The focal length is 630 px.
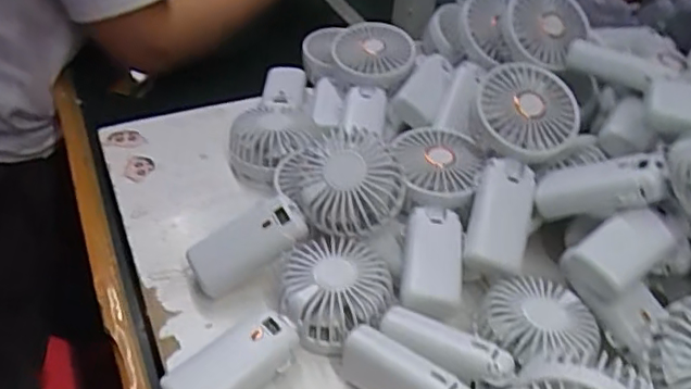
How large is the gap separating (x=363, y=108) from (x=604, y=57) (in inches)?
9.13

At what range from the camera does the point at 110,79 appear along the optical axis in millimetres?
790

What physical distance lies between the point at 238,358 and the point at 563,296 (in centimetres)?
24.0

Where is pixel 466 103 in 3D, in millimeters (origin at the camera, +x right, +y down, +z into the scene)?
(106, -80, 556)

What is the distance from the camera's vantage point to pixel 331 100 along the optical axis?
0.69 metres

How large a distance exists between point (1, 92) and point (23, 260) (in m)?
0.25

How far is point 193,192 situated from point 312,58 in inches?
9.51

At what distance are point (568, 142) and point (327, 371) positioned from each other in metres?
0.27

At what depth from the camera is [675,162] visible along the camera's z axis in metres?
0.44

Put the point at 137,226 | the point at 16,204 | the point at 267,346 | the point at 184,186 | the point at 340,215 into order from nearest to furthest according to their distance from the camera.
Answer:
the point at 267,346, the point at 340,215, the point at 137,226, the point at 184,186, the point at 16,204

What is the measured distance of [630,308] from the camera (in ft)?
1.47

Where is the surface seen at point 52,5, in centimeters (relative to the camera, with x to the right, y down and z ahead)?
(-34.0, -21.9, 73.5)

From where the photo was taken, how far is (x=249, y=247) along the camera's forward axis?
19.72 inches

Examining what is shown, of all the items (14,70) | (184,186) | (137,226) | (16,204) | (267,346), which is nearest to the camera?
(267,346)

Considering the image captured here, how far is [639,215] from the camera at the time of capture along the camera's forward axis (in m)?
0.47

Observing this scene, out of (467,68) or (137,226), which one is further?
(467,68)

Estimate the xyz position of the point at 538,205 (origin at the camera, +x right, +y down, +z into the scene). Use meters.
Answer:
(0.157, 0.009, 0.515)

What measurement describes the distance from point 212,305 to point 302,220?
0.10m

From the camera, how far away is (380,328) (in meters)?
0.44

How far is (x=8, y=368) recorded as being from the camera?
0.73 meters

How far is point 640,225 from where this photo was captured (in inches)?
18.45

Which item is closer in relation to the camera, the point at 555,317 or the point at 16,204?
the point at 555,317

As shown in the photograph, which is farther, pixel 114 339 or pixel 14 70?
pixel 14 70
